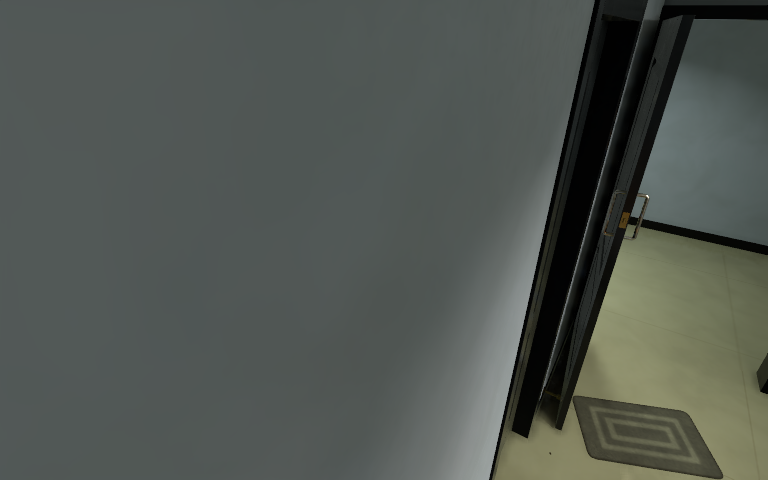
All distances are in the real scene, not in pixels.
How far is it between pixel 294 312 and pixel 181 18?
0.510ft

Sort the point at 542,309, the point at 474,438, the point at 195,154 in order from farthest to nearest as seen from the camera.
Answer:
the point at 542,309 > the point at 474,438 > the point at 195,154

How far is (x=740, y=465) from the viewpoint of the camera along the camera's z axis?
219.1cm

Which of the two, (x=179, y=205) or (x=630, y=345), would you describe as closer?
(x=179, y=205)

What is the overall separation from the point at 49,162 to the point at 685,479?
285.7 cm

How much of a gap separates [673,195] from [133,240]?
5.469m

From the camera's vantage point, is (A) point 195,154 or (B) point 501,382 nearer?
(A) point 195,154

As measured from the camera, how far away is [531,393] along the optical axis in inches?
85.46

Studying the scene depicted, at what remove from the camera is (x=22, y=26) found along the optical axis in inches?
4.35

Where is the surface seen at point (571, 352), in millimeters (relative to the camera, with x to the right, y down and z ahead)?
(1191, 715, 2647)

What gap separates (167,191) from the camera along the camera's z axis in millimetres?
157

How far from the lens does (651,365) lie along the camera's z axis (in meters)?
2.830

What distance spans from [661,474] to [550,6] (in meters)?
2.522

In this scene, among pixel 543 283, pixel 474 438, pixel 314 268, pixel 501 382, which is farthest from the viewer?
pixel 543 283

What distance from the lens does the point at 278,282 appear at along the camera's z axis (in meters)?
0.224

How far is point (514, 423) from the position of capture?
2313mm

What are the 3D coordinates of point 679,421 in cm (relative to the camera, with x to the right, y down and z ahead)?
(171.7, 105.5, 242.1)

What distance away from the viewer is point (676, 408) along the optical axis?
2.512 m

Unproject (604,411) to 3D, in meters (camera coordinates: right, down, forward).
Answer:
(1.309, 1.018, 2.473)

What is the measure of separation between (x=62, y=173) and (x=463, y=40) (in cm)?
29.6

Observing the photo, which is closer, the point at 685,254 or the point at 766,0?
the point at 766,0

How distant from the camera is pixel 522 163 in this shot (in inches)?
23.53

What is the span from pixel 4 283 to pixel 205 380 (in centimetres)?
9.7
